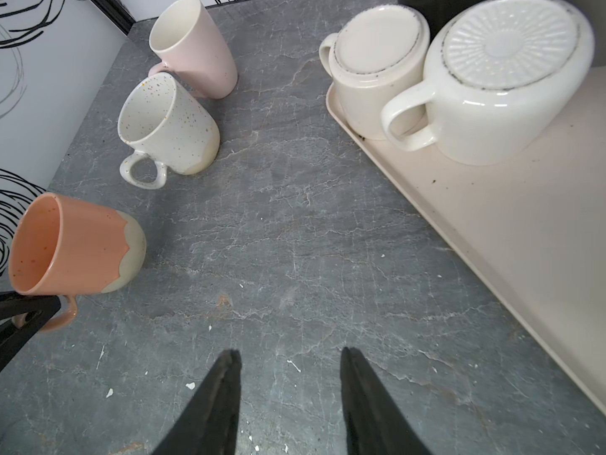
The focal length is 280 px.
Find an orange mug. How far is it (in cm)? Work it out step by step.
Location: (79, 242)
Edge pixels: (36, 199), (100, 292)
Size in pixels = √((100 - 36)² + (292 - 199)²) = 113 px
Real size ≈ 11.0 cm
Distance from the camera = focal length × real size / size in pixels = 280 × 11.0 / 113 = 27.3 cm
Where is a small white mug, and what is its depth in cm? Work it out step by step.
Location: (166, 125)
Edge pixels: (121, 175), (197, 102)
Size in pixels = √((197 - 121)² + (175 - 102)²) = 105 px
Real size ≈ 11.5 cm
Distance from the camera = focal length × real size / size in pixels = 280 × 11.5 / 105 = 30.7 cm
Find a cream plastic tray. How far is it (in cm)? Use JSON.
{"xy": [573, 225], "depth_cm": 20.6}
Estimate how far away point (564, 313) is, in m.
0.193
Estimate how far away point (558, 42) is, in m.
0.169
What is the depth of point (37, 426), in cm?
35.2
